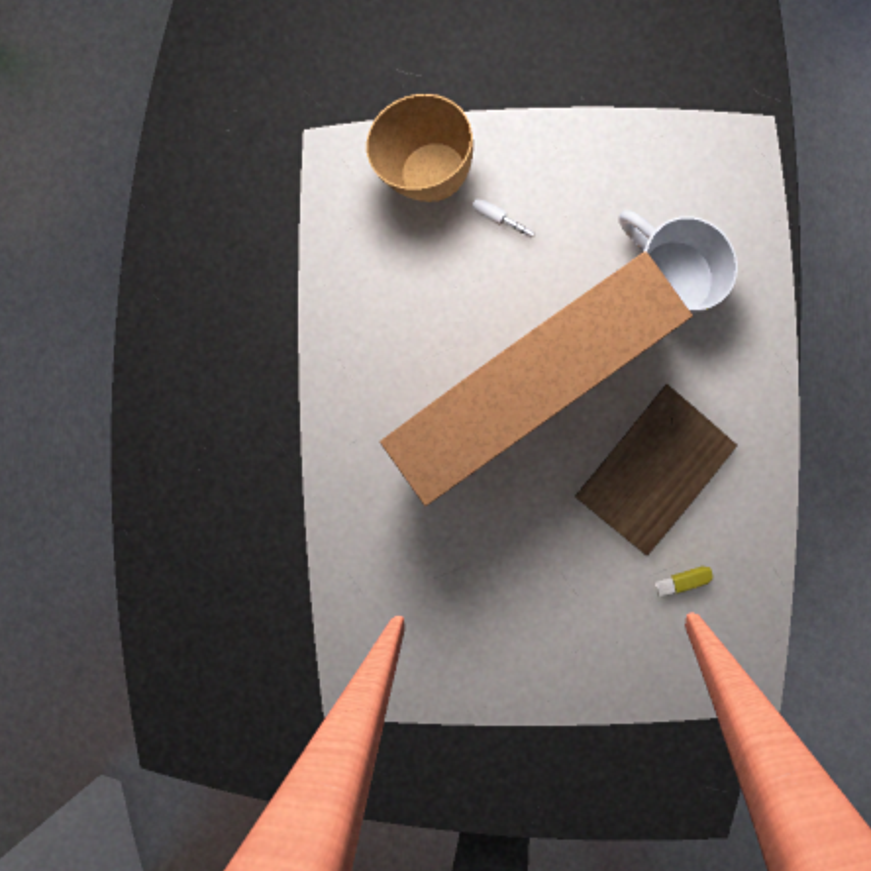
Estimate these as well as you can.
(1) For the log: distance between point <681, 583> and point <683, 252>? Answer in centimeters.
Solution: 28.2 centimetres
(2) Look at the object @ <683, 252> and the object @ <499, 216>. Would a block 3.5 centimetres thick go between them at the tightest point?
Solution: Yes
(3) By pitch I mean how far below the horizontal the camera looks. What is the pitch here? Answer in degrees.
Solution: 80 deg
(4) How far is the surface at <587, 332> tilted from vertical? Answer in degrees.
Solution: 90 deg
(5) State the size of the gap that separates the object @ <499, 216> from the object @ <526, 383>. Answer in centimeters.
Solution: 7.6 centimetres
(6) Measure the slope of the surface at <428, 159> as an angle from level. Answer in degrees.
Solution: 0 deg
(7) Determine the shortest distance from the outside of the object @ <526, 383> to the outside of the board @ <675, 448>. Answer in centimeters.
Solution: 3.5 centimetres
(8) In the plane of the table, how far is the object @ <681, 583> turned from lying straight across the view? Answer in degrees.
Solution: 17 deg
